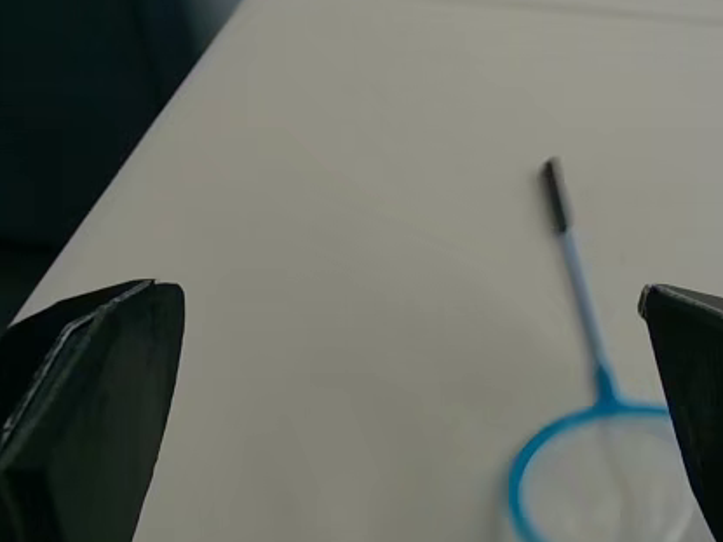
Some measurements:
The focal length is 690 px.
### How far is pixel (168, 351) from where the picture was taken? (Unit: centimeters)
Roughly 9.9 cm.

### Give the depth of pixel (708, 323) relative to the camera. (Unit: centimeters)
About 8.2 cm from the camera.

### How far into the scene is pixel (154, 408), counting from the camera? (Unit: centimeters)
About 9.2 cm from the camera.

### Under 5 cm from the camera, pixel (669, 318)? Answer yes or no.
no

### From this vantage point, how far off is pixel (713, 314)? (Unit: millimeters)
Approximately 82 mm.

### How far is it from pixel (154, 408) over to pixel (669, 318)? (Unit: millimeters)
About 72 mm.

